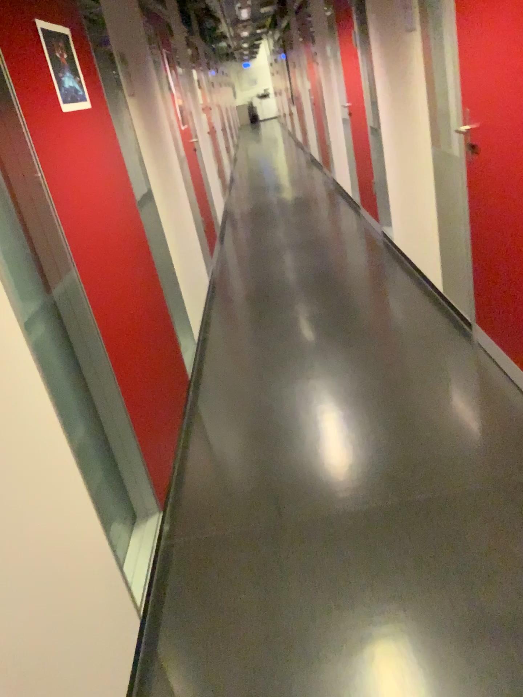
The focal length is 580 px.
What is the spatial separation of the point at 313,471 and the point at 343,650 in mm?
799

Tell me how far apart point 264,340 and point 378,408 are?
110cm

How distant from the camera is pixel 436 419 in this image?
244cm

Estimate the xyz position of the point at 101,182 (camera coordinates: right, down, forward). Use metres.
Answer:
(-0.62, -0.61, 2.25)

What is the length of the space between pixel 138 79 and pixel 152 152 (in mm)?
473

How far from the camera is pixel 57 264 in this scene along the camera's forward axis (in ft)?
5.68

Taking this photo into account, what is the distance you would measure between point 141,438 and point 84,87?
1.37 metres

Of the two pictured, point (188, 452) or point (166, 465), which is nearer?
point (166, 465)

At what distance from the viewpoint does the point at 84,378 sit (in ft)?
6.22

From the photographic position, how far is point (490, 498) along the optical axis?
1.97m

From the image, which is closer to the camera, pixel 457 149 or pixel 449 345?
pixel 457 149

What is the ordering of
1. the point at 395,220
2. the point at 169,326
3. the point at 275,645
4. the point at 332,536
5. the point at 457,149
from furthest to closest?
the point at 395,220
the point at 169,326
the point at 457,149
the point at 332,536
the point at 275,645

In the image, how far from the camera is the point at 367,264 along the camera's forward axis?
4.53 meters

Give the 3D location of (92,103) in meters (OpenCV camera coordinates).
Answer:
(-0.67, -0.95, 2.33)

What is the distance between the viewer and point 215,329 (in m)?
3.87

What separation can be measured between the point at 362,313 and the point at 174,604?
7.40ft

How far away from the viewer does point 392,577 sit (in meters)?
1.75

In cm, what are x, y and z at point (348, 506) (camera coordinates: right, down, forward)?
(31, 59, 207)

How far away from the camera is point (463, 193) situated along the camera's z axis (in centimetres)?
262

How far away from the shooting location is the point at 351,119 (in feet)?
15.9

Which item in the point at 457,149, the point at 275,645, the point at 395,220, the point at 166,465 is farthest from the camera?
the point at 395,220

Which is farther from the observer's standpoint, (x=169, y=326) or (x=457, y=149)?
(x=169, y=326)

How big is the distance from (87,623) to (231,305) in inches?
119
